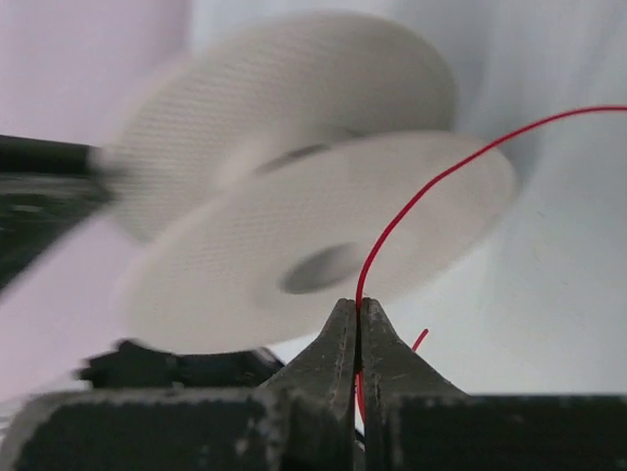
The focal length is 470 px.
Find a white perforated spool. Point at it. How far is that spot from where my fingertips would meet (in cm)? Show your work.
Where the fingertips would meet: at (360, 309), depth ≈ 14.9 cm
White perforated spool: at (328, 77), depth ≈ 20.1 cm
Forward = object depth − fingertip depth = 20.1 − 14.9 = 5.2 cm
Right of the fingertips ≈ -1.4 cm
Down from the fingertips ≈ -9.4 cm
Total distance = √(forward² + right² + down²) = √(5.2² + (-1.4)² + (-9.4)²) = 10.8 cm
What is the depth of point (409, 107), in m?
0.241
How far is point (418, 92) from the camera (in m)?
0.237
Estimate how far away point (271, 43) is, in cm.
18.3
